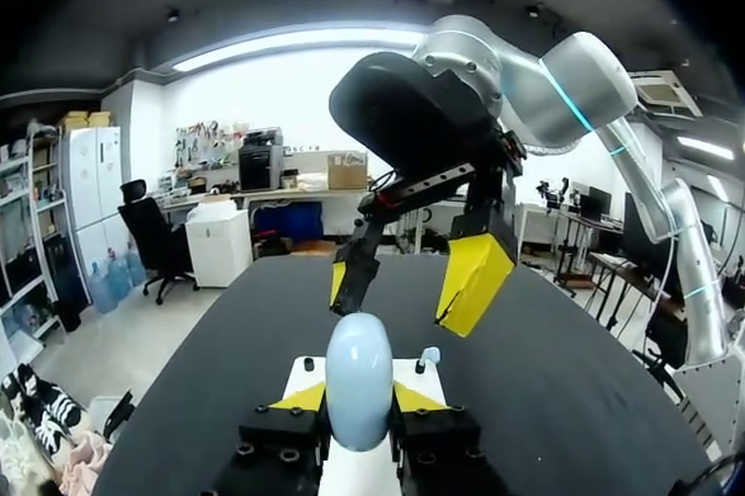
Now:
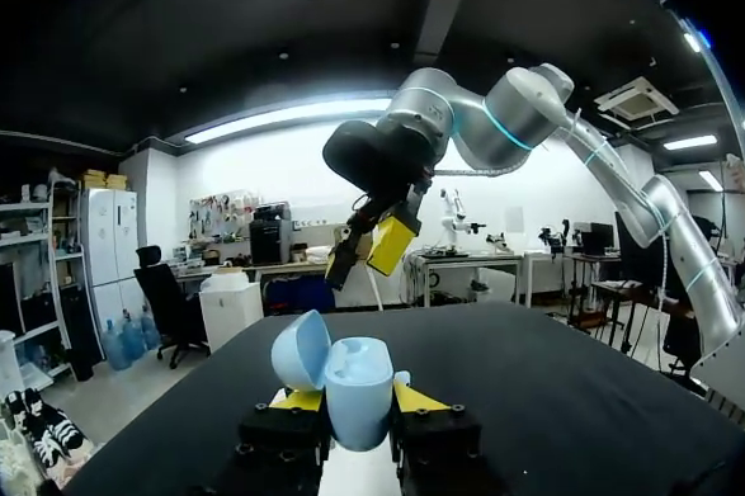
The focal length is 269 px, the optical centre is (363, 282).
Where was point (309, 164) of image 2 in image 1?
[305, 89]
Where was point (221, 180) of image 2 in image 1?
[209, 106]
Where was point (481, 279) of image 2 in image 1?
hidden
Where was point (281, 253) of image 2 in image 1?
[270, 178]
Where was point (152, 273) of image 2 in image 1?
[137, 209]
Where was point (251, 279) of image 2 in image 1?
[239, 207]
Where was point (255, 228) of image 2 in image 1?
[245, 155]
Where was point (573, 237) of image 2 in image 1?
[570, 196]
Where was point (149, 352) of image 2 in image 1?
[134, 288]
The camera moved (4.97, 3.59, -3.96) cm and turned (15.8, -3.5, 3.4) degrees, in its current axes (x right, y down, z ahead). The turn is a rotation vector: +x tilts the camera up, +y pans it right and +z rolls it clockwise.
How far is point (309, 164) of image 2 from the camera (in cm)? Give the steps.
In image 1: (305, 89)
Lens distortion: too large to triangulate
Estimated depth ≈ 295.8 cm
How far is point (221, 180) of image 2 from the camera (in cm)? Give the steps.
In image 1: (209, 106)
Lens distortion: too large to triangulate
Estimated depth ≈ 302.3 cm
